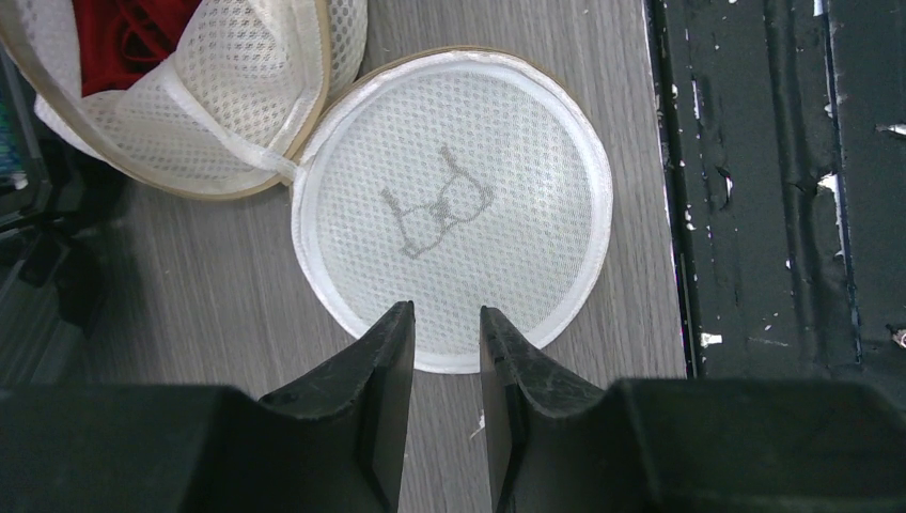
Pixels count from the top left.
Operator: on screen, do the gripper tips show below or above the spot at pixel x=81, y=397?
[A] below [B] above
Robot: [B]
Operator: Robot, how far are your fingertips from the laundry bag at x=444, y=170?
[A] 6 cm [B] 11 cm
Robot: [B]
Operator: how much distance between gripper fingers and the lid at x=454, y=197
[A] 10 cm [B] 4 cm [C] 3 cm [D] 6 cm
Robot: [A]
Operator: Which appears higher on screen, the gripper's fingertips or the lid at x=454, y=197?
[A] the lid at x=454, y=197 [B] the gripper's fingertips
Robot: [A]
